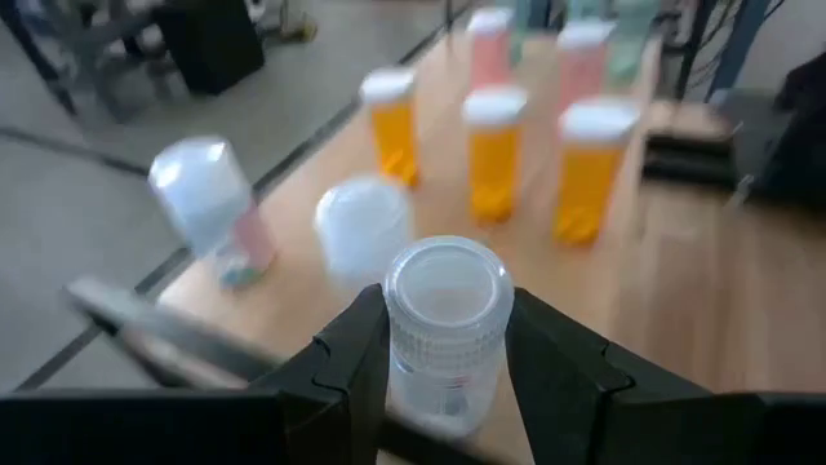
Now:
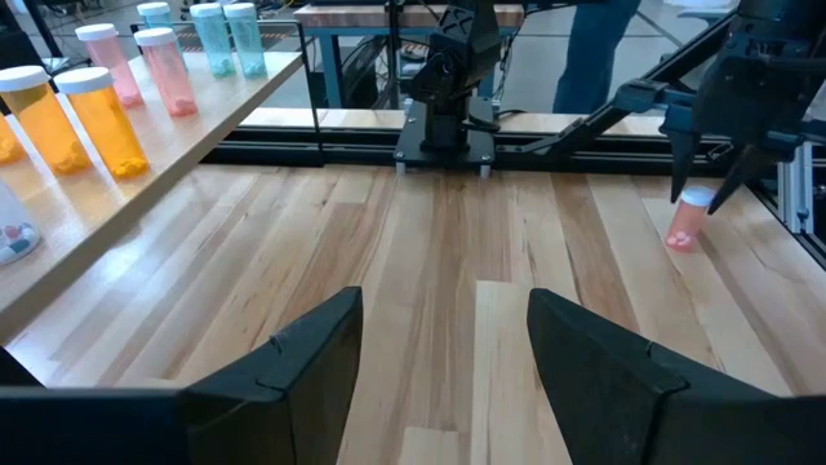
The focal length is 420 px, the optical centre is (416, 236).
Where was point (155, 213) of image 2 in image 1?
hidden
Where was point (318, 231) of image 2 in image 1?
[649, 271]
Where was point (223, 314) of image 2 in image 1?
hidden
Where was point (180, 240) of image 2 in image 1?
hidden
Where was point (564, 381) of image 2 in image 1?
on the gripper
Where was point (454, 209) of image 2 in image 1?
out of view
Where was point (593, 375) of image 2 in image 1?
on the gripper
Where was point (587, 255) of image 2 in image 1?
out of view
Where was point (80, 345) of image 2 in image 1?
hidden
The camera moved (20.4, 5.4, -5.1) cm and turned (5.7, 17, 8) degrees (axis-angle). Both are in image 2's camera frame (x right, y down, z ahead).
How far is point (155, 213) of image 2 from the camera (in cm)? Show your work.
Match in image 1: hidden, so can't triangulate
Depth ≈ 50.2 cm
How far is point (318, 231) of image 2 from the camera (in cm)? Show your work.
Match in image 1: (649, 271)
Lens distortion: small
With the camera's turn undone = (649, 271) rotated by (-5.7, -17, -8) degrees = (512, 286)
Disparity in x = 512 − 318 = 194 px
Pixels from centre = 512 − 416 = 96 px
Depth = (focal length × move right − pixels from centre × move ahead) / disparity = (420 × 20.4 − 96 × (-5.1)) / 194 = (8568 − (-489.6)) / 194 = 9057.6 / 194 = 46.7 cm
